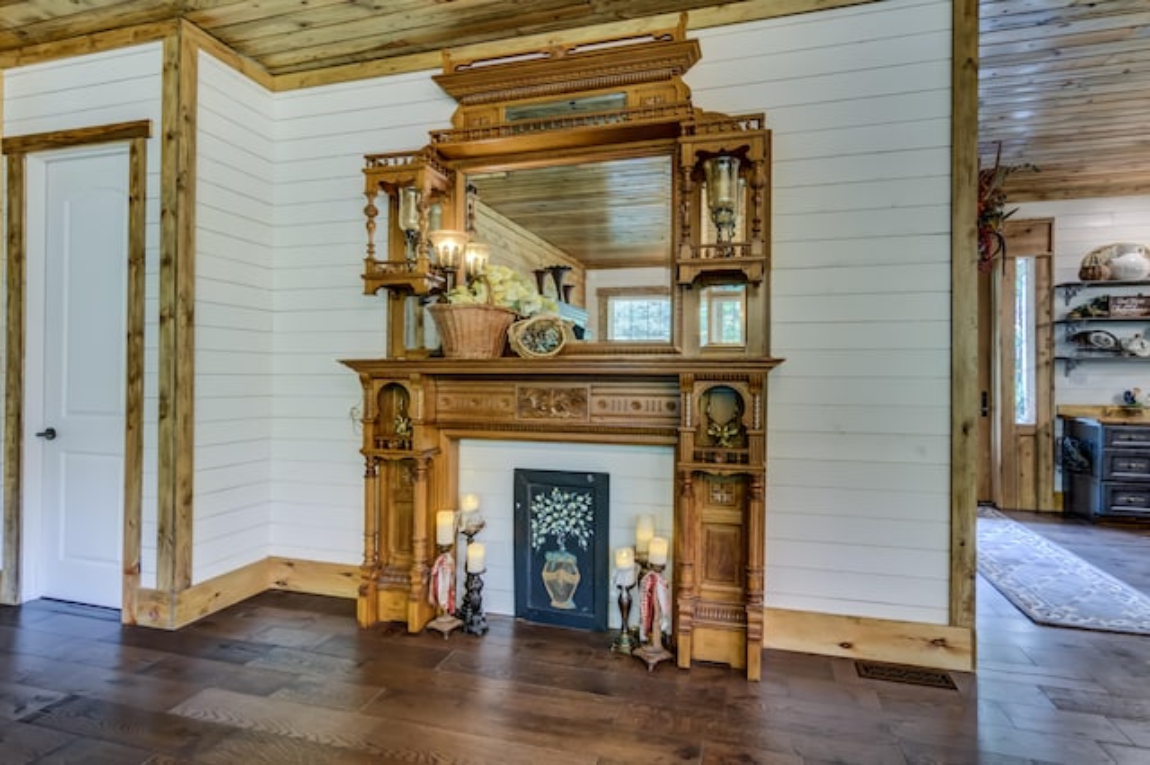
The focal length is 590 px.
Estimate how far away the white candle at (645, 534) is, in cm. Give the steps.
Endpoints: (645, 514), (644, 555)
True size ≈ 18.1 cm
Size in the image = sqrt((645 - 644)^2 + (555 - 514)^2) = 41 px
Distance from the camera = focal length * true size / size in the image = 590 * 18.1 / 41 = 260.5 cm
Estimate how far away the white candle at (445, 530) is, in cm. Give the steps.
Endpoints: (446, 509), (446, 546)
True size ≈ 17.6 cm
Size in the image = 546 - 509 = 37 px
Distance from the camera = focal length * true size / size in the image = 590 * 17.6 / 37 = 280.6 cm
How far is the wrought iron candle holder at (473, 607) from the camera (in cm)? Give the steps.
Endpoints: (469, 571), (474, 635)
True size ≈ 29.7 cm
Size in the image = sqrt((474 - 469)^2 + (635 - 571)^2) = 64 px
Distance from the camera = focal length * true size / size in the image = 590 * 29.7 / 64 = 273.8 cm
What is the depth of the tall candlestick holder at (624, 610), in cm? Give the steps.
Endpoints: (626, 567), (622, 653)
True size ≈ 37.0 cm
Size in the image = sqrt((626 - 622)^2 + (653 - 567)^2) = 86 px
Distance from the camera = focal length * true size / size in the image = 590 * 37.0 / 86 = 253.8 cm
